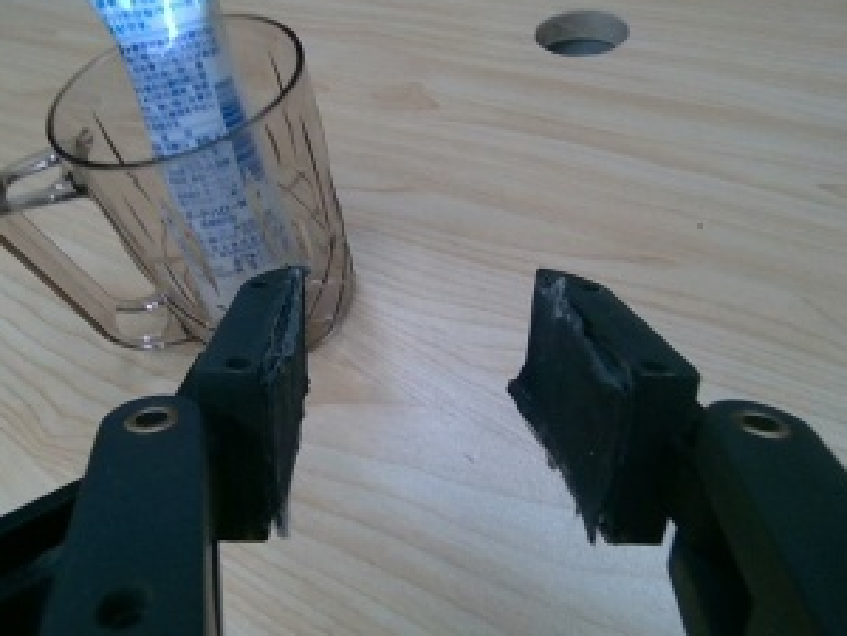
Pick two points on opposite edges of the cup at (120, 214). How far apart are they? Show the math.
True size ≈ 10.5 cm
Edges: (0, 242), (327, 168)
Apparent size = √((327 - 0)² + (242 - 168)²) = 335 px
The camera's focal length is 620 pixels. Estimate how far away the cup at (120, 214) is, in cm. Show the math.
Depth = focal length × true size / apparent size = 620 × 10.5 / 335 = 19.4 cm
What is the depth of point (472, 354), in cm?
22.0
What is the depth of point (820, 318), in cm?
20.6
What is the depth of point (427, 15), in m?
0.38
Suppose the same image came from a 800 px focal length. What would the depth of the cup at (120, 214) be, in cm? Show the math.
Depth = focal length × true size / apparent size = 800 × 10.5 / 335 = 25.1 cm
